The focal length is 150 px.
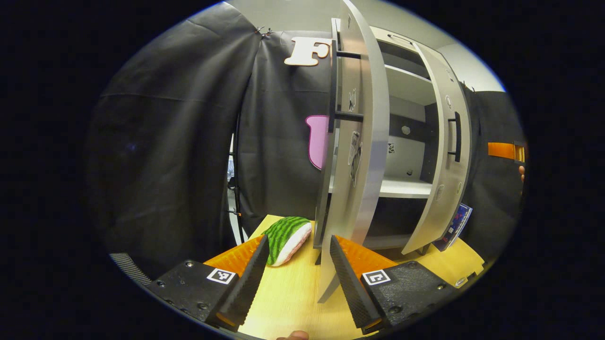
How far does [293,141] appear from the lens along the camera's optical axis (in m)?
0.68

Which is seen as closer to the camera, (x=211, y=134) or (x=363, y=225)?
(x=363, y=225)

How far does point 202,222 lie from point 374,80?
0.63 metres

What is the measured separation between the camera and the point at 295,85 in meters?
0.62

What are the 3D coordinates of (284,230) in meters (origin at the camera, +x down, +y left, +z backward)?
(0.211, 0.054, -0.451)

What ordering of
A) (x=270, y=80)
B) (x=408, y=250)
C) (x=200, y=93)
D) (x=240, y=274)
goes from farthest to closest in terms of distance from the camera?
1. (x=270, y=80)
2. (x=200, y=93)
3. (x=408, y=250)
4. (x=240, y=274)

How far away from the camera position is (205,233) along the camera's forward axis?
0.46 meters

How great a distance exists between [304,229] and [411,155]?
23.74 inches

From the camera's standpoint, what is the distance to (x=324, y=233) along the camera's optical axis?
36.3cm

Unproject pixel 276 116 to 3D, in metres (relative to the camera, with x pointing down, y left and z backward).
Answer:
(-0.294, 0.118, -0.656)

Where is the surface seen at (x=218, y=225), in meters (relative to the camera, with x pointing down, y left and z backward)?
(0.262, 0.357, -0.543)

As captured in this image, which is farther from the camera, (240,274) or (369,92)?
(369,92)

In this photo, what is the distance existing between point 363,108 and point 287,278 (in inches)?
19.45

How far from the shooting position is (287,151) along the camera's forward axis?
0.69m

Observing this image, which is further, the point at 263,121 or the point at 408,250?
the point at 263,121

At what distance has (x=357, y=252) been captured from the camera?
0.335 ft

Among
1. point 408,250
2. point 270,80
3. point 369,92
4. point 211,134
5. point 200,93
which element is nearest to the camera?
point 369,92

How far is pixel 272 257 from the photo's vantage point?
1.288ft

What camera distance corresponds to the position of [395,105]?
1.769ft

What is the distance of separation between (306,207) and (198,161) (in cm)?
54.1

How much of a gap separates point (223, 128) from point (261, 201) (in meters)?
0.43

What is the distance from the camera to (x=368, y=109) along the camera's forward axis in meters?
0.11

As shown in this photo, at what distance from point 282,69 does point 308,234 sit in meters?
0.88
